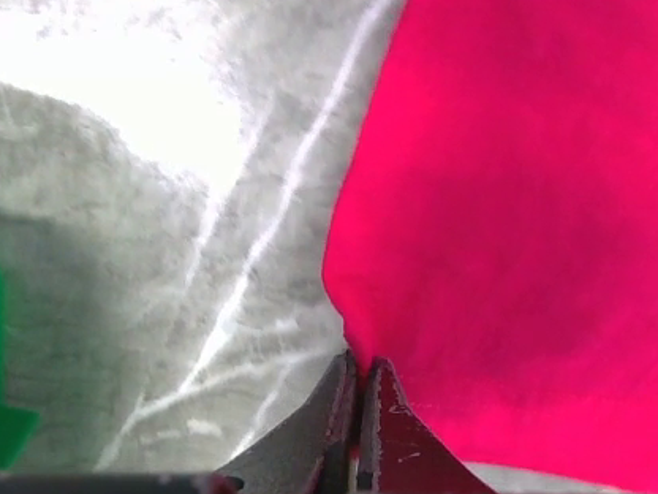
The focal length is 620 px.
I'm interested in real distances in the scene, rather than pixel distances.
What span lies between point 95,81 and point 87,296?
4.9 cm

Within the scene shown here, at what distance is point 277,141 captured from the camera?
130mm

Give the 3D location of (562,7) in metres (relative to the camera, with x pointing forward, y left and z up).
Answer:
(0.116, -0.044, 0.045)

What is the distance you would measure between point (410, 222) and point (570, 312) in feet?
0.16

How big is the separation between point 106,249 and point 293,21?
0.06 m

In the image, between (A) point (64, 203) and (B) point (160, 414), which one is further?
(B) point (160, 414)

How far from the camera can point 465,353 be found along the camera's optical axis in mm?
154

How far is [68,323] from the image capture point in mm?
150

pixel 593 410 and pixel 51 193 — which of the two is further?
pixel 593 410

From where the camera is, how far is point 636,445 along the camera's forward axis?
167mm

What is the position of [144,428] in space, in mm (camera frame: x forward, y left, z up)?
(166, 49, -48)

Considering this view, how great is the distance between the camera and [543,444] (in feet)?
0.55

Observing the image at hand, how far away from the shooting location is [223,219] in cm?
13.8

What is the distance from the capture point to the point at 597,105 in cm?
12.5

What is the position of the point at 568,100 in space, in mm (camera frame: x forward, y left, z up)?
(125, -49, 30)

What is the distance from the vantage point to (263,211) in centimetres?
13.7

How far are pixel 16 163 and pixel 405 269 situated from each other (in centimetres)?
8.4

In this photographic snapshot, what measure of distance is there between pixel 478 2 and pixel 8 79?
8.9 centimetres

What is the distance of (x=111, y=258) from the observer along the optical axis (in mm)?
143

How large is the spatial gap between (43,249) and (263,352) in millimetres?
54

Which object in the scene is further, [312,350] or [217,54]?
[312,350]
